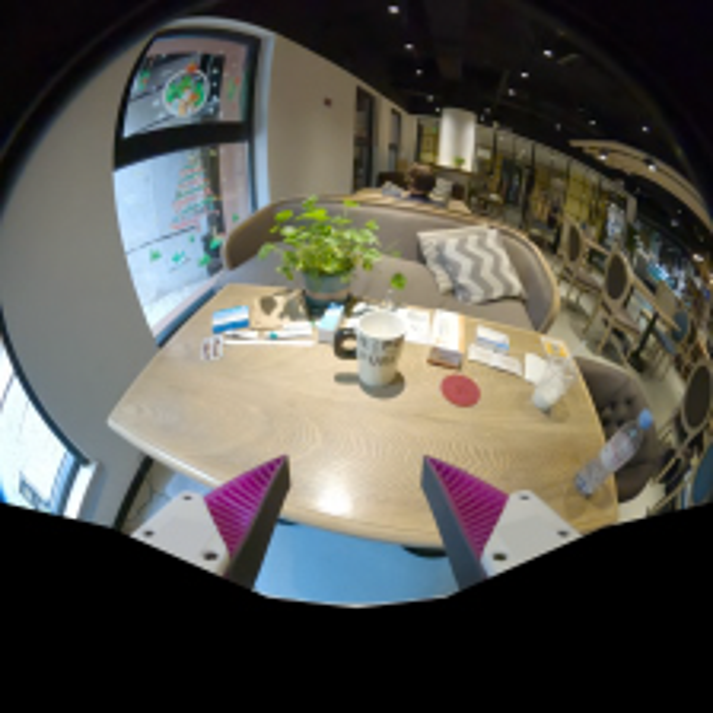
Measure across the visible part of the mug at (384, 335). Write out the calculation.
Actual size: about 11.8 cm
Edges: (357, 363), (400, 320)
Size in pixels = sqrt((400 - 357)^2 + (363 - 320)^2) = 61 px
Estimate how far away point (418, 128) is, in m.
4.564
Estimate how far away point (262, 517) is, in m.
0.093
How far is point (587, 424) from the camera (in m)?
0.486
